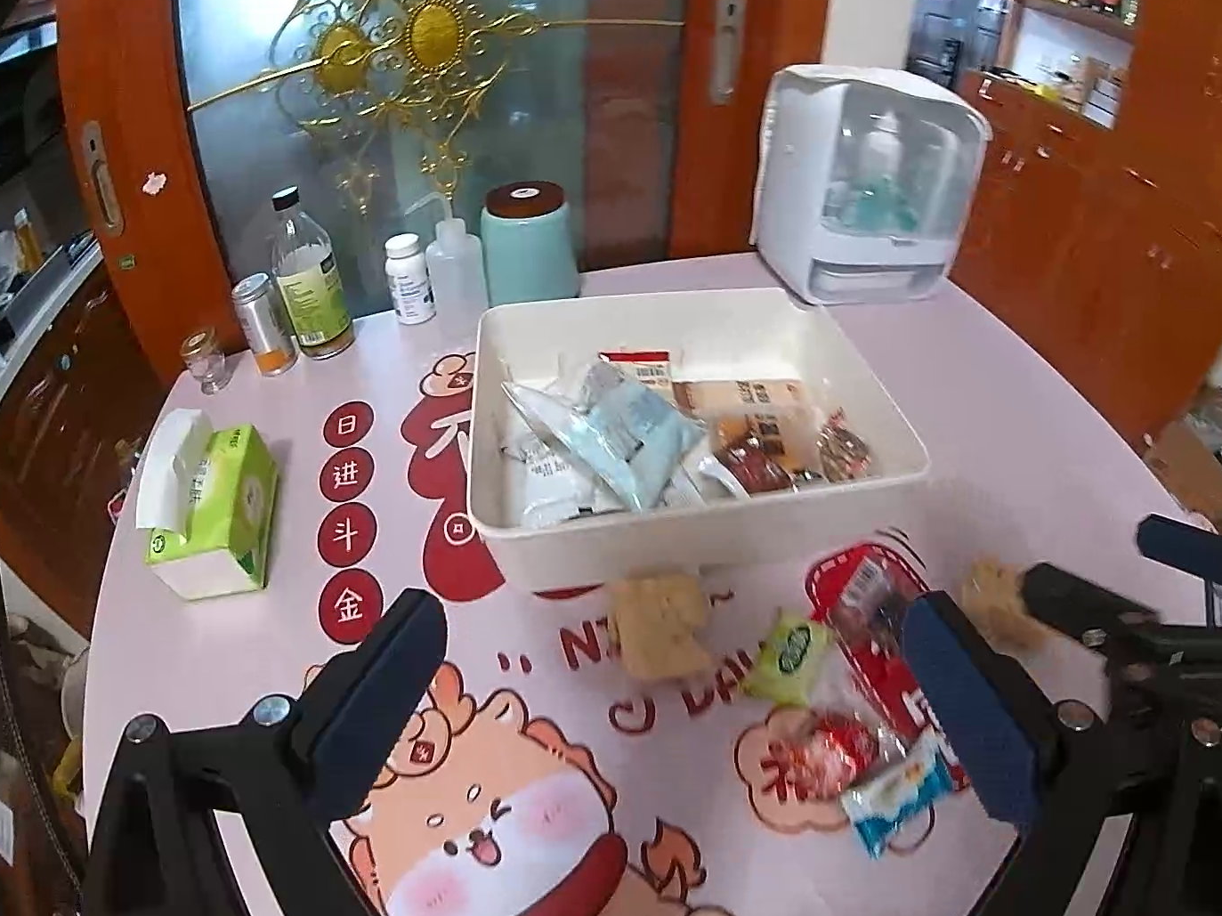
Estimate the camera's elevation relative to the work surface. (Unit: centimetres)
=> 34.6
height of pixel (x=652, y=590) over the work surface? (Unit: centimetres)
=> 3.2
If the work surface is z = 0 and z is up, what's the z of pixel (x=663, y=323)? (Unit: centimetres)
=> 5.7
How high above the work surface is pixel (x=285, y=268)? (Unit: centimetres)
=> 12.2
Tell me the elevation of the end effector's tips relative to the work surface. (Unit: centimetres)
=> 22.8
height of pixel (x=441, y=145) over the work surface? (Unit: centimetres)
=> 18.9
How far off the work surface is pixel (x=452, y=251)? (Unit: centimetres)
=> 10.3
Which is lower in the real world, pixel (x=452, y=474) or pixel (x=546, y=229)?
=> pixel (x=452, y=474)
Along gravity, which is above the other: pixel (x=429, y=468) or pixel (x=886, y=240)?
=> pixel (x=886, y=240)
